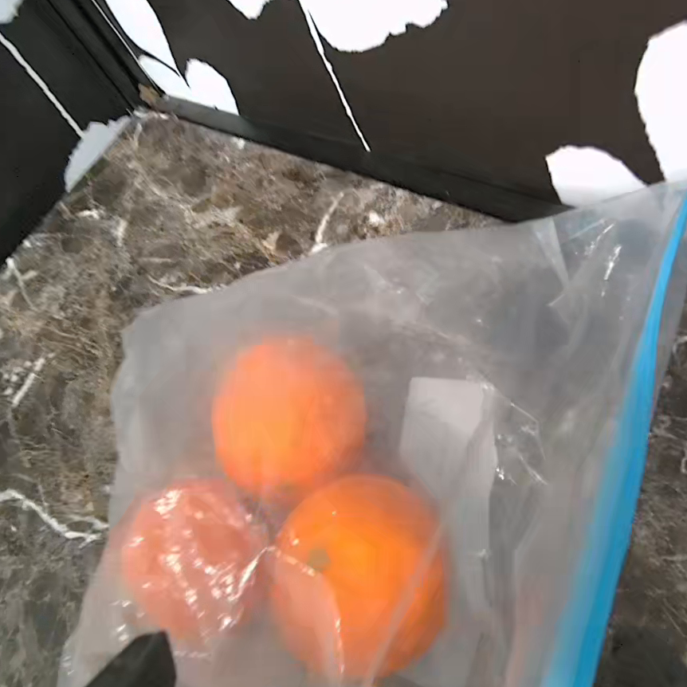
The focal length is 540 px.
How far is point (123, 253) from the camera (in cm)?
44.0
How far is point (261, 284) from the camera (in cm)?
36.5
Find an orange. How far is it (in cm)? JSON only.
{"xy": [360, 569], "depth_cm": 21.1}
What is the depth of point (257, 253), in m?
0.390
